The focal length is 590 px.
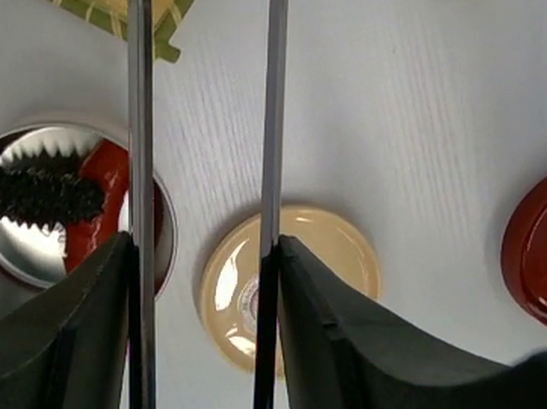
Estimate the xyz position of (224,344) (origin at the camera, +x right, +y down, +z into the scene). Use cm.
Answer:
(-3.1, 8.7, 36.9)

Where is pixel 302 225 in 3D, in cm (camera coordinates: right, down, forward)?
(1.7, 1.2, 36.0)

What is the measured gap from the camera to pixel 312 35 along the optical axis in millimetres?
340

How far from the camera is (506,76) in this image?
378mm

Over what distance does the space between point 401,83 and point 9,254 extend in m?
0.25

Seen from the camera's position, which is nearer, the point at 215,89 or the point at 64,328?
the point at 64,328

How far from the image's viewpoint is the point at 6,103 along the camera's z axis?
0.31 meters

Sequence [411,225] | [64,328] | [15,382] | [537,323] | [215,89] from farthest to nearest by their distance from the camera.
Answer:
1. [537,323]
2. [411,225]
3. [215,89]
4. [64,328]
5. [15,382]

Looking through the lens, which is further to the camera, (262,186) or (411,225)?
(411,225)

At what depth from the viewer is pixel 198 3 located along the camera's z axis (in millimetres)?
319

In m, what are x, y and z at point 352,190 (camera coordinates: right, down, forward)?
(0.049, -0.009, 0.373)

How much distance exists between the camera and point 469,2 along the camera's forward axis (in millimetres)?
358

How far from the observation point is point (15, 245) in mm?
327

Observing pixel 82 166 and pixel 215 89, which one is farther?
pixel 215 89

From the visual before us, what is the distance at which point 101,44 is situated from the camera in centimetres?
31.1

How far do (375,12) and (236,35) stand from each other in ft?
0.27

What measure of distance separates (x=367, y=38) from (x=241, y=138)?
0.312 ft

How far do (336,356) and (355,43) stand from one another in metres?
0.29

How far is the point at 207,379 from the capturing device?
384 mm

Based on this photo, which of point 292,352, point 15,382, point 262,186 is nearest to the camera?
point 15,382

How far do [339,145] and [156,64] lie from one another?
0.12 meters

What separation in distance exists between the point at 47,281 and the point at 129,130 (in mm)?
102

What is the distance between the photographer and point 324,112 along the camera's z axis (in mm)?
355
